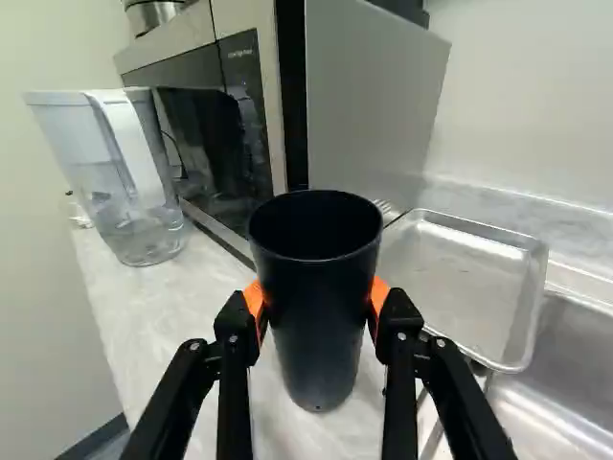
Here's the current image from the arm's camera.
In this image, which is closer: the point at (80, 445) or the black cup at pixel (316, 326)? the black cup at pixel (316, 326)
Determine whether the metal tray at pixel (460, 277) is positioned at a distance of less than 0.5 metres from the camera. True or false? true
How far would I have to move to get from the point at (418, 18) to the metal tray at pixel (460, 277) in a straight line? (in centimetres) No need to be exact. around 40 centimetres
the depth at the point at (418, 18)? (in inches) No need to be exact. around 13 inches
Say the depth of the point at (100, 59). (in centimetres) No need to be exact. around 51 centimetres
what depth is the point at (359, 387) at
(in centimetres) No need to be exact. around 22 centimetres
